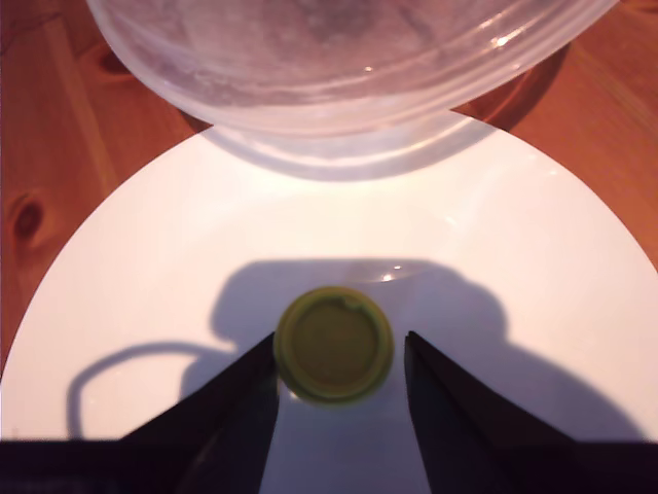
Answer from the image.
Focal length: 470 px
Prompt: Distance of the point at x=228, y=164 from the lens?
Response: Roughly 6.8 in.

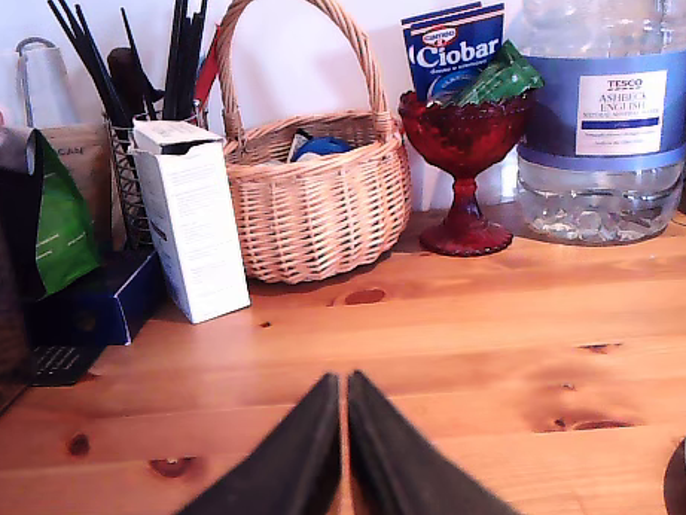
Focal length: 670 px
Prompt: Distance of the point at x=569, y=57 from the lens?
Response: Roughly 24.0 in.

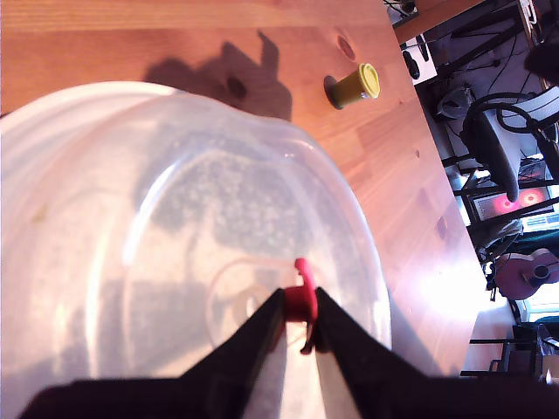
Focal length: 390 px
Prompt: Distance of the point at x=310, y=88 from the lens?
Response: Roughly 12.4 in.

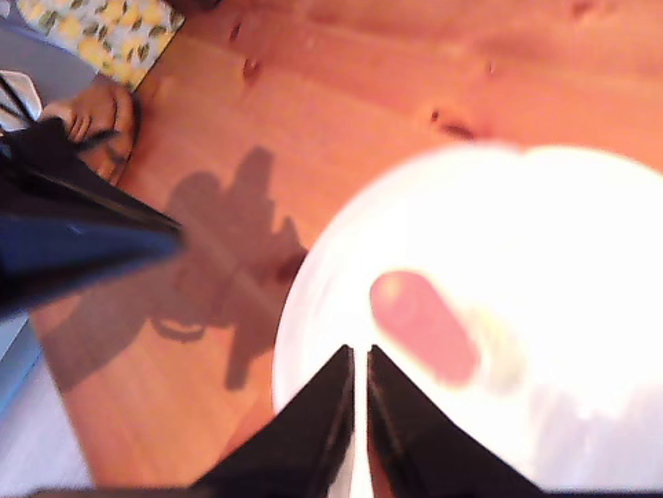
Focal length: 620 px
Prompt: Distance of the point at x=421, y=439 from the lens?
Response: Roughly 3.6 in.

